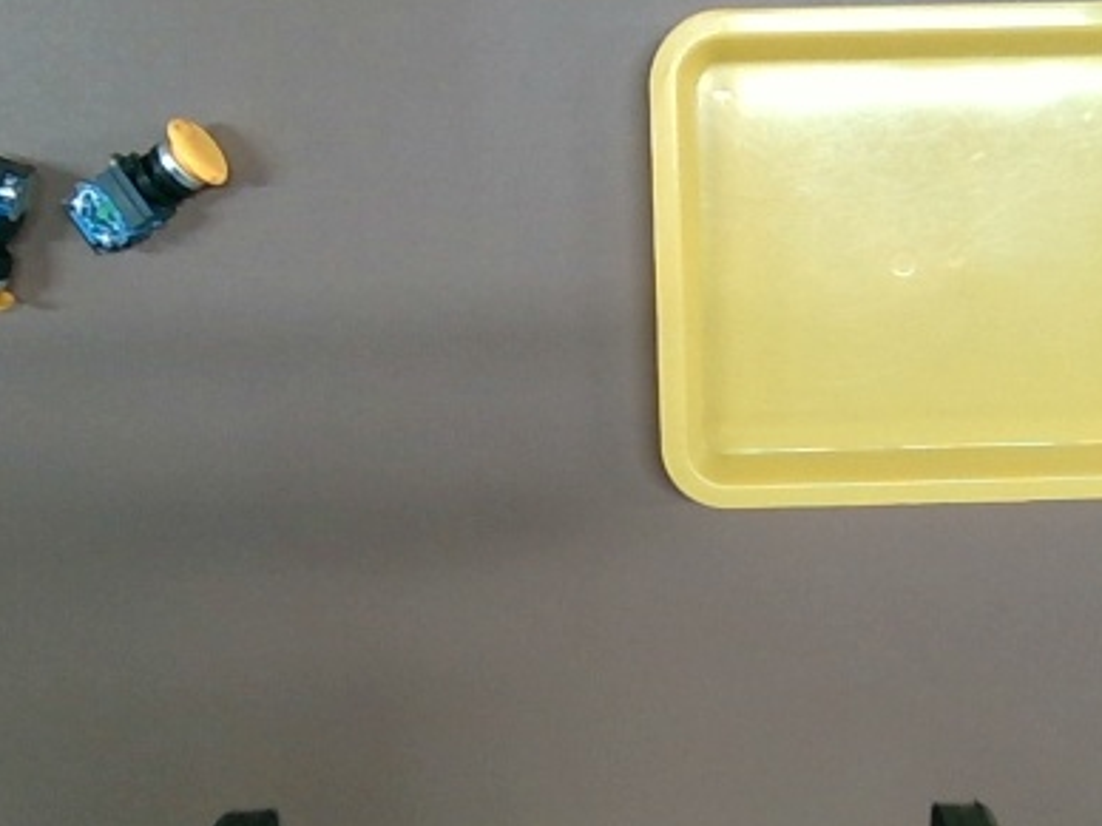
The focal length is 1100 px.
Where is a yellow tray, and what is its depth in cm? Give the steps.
Location: (972, 254)
Endpoints: (971, 7), (983, 500)
Size in the image = sqrt((983 - 971)^2 + (500 - 7)^2) = 493 px
Physical size: about 26.2 cm
Distance from the camera = focal length * physical size / size in the image = 1100 * 26.2 / 493 = 58.5 cm
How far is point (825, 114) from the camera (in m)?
0.591
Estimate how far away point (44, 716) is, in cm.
67.8
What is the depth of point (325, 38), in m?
0.582
